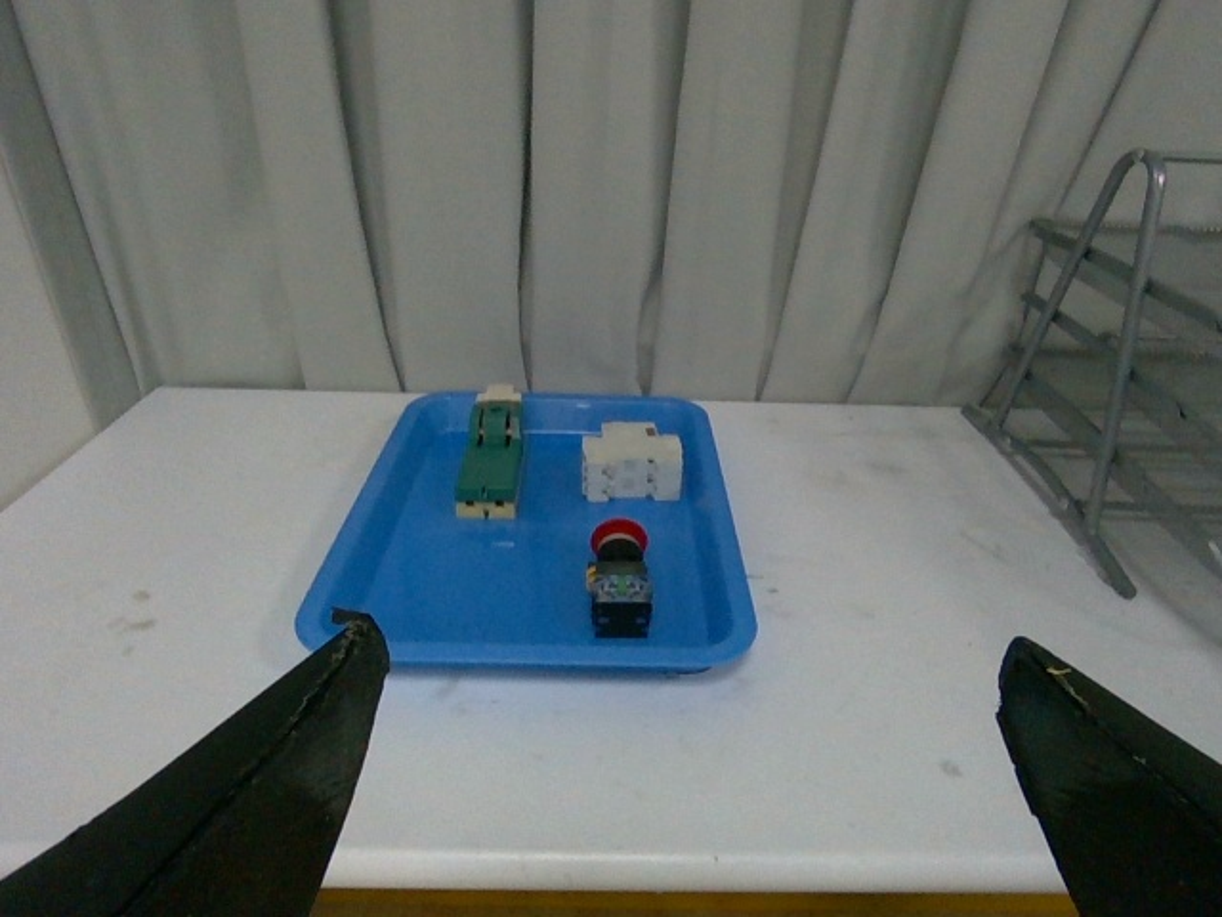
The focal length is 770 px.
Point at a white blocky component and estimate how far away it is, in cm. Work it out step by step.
Pixel: (631, 461)
Edges: (583, 461), (682, 461)
Span in pixels = 682 - 583 = 99 px
Actual span ≈ 7.4 cm
Distance from the camera = focal length × actual span / span in pixels = 770 × 7.4 / 99 = 57.6 cm
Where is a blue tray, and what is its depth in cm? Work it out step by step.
Pixel: (403, 575)
Edges: (345, 527), (736, 537)
Span in pixels = √((736 - 345)² + (537 - 527)²) = 391 px
Actual span ≈ 25.6 cm
Distance from the camera = focal length × actual span / span in pixels = 770 × 25.6 / 391 = 50.4 cm
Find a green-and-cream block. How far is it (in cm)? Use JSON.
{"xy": [491, 465], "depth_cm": 56.5}
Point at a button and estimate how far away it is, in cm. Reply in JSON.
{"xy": [615, 570], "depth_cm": 46.4}
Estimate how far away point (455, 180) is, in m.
0.622
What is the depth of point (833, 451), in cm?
67.0
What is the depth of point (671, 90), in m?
0.601
